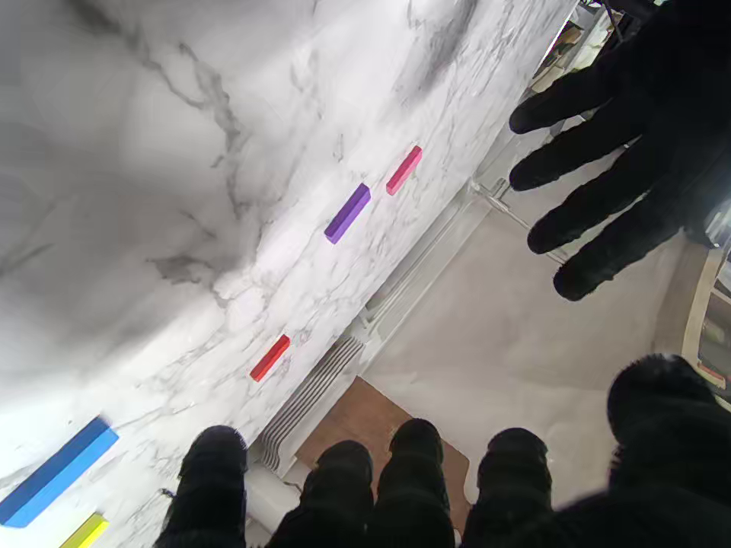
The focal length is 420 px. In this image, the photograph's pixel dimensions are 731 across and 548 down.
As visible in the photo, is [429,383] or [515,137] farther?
[515,137]

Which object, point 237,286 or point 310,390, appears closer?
point 237,286

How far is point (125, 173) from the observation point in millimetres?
111

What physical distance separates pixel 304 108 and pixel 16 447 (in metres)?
0.153

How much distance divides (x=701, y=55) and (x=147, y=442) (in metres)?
0.366

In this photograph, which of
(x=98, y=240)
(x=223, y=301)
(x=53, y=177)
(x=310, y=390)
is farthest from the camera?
(x=310, y=390)

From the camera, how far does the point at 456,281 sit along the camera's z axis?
0.844 meters

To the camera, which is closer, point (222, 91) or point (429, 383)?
point (222, 91)

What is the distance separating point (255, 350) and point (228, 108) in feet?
0.732

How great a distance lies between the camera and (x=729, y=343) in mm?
853

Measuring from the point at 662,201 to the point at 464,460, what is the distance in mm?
595

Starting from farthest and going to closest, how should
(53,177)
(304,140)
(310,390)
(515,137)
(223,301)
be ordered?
(515,137), (310,390), (223,301), (304,140), (53,177)

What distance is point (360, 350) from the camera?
74.9 cm

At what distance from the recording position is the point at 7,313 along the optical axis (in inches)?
4.21

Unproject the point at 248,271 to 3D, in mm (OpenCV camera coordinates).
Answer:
(-59, -1, 218)

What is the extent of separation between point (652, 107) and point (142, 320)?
27.6cm

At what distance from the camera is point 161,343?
0.185 m

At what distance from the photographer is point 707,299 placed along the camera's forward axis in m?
0.903

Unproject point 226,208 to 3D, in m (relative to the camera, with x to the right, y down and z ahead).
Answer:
(-0.052, -0.025, 0.162)

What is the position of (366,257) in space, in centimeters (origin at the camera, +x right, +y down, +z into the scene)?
(0.2, -1.8, 47.6)

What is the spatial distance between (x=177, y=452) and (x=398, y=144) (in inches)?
10.89

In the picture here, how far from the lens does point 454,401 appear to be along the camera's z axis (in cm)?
73.2

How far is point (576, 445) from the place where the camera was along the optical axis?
0.719 m
